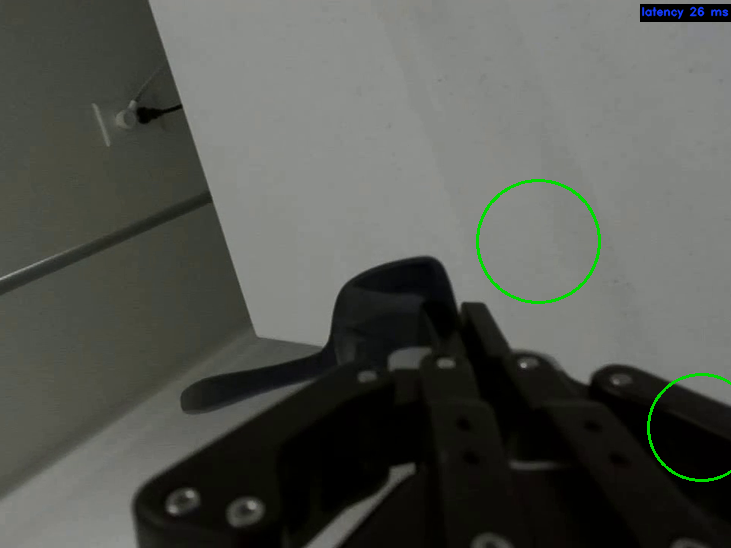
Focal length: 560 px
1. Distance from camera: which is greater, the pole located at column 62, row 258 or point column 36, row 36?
Point column 36, row 36.
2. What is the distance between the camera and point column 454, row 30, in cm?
36.7cm.
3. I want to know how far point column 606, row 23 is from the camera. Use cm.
32.0cm.
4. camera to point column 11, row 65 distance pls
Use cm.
79.9cm.
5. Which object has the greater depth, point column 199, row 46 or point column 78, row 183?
Point column 78, row 183.
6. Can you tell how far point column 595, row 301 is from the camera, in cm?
39.8cm.
